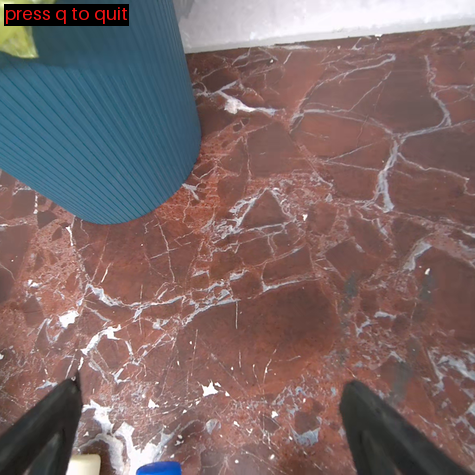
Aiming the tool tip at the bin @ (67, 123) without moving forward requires 9 cm to the left and 7 cm up.
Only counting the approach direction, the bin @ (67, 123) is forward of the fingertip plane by 13 cm.
